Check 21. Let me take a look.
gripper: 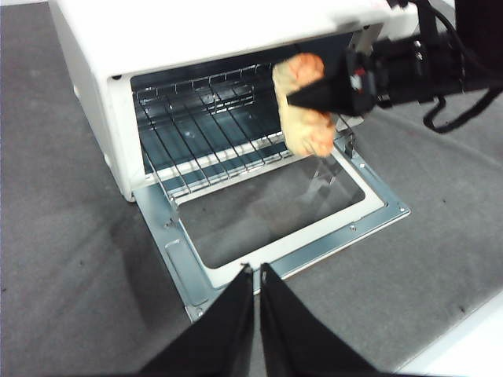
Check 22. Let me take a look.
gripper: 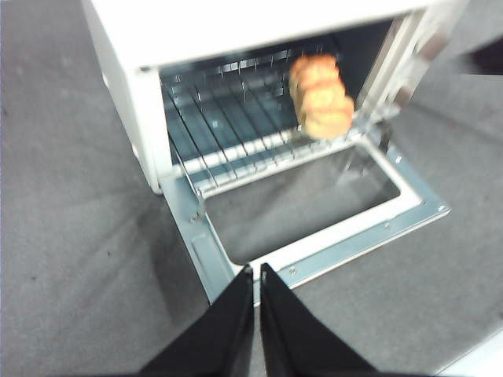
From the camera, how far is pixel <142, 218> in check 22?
I'd say 16.0 inches.
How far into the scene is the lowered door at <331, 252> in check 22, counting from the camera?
14.3 inches or so.
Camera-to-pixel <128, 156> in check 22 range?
It's 17.7 inches away.
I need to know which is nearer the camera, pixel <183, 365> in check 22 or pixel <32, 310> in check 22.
Pixel <183, 365> in check 22 is closest.
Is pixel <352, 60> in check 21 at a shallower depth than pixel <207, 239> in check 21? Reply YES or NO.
YES
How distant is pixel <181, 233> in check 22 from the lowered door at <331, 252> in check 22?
6.0 inches or so.
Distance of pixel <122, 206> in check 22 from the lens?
Depth: 16.2 inches.
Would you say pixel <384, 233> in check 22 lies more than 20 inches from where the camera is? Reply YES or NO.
NO
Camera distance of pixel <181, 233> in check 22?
Its depth is about 14.0 inches.
